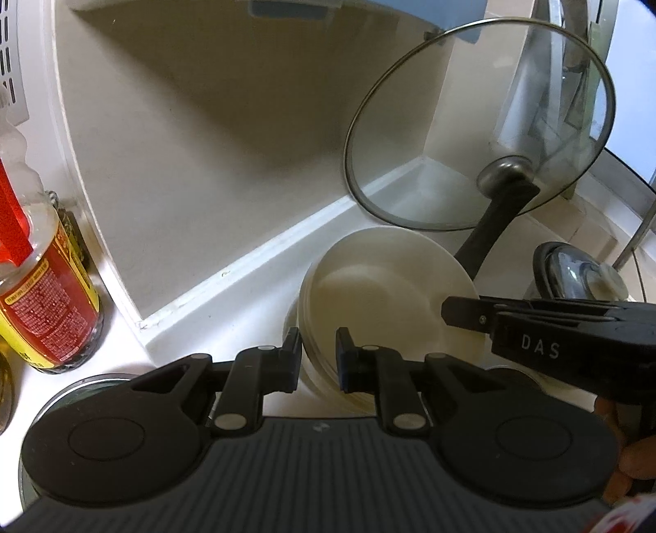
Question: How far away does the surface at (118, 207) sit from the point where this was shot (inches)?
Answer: 5.7 in

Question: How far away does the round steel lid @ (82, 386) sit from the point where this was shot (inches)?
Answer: 6.9 in

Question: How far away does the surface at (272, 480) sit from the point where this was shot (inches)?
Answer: 1.7 in

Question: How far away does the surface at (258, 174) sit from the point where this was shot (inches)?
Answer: 8.8 in

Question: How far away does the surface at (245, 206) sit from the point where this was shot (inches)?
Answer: 9.1 in

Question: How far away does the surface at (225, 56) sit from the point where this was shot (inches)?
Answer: 5.5 in

